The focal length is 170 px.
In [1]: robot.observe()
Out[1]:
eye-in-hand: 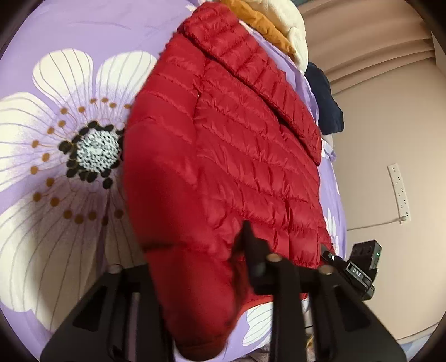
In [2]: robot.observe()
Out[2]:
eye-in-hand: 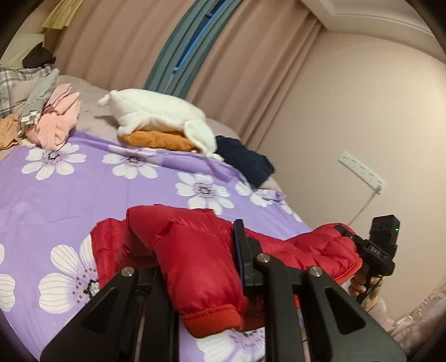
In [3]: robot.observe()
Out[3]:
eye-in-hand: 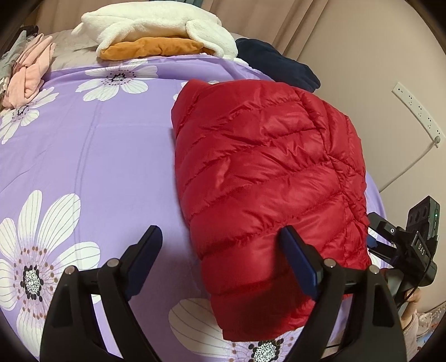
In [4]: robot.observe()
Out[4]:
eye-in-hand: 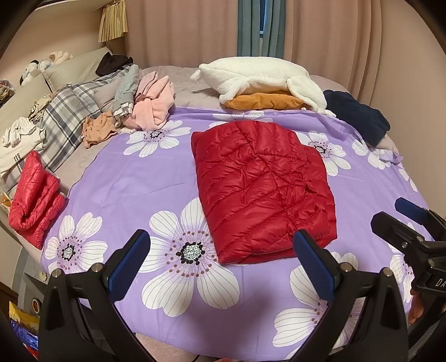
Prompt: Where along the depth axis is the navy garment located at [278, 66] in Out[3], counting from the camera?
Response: Roughly 453mm.

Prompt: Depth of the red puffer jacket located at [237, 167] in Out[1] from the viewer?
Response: Its depth is about 149mm.

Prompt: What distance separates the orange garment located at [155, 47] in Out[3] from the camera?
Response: About 364mm from the camera.

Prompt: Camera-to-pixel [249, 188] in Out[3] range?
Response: Somewhere near 137mm.

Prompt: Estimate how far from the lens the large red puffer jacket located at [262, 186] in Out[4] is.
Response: 245mm, roughly.

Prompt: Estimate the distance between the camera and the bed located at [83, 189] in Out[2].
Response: Around 330mm.

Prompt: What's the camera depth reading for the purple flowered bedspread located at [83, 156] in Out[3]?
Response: 200mm, roughly.

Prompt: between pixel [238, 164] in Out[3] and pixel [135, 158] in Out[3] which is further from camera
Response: Pixel [135, 158] in Out[3] is further.

